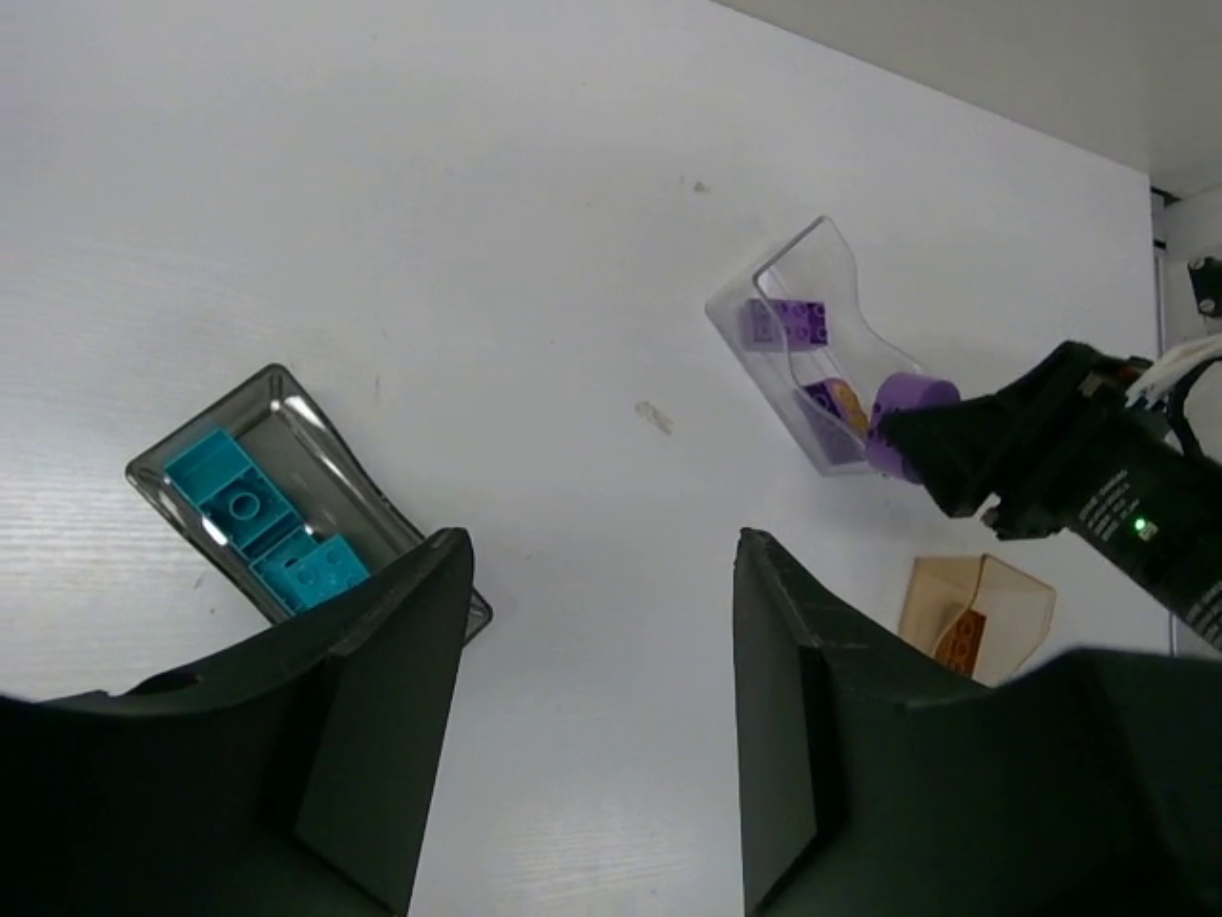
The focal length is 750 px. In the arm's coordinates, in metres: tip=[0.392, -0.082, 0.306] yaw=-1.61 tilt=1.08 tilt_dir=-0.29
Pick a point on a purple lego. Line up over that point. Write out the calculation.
Purple lego: at (804, 319)
Where the gripper would land: (375, 562)
Offset right in the image: about 0.274 m
Offset up in the image: about 0.171 m
Image right, in the arm's axes = (cos(yaw), sin(yaw)) = (cos(-1.61), sin(-1.61)) = (-0.039, -0.999)
Image up, in the arm's axes = (-sin(yaw), cos(yaw)) = (0.999, -0.039)
Move = offset right * image right + offset up * image up = 0.274 * (-0.039, -0.999) + 0.171 * (0.999, -0.039) = (0.160, -0.280) m
Goal = tip + move = (0.392, -0.082) + (0.160, -0.280) = (0.552, -0.362) m
Distance to move = sqrt(0.160^2 + (-0.280)^2) = 0.322 m
Already lined up (within 0.02 m)? 0.322 >= 0.02, so no
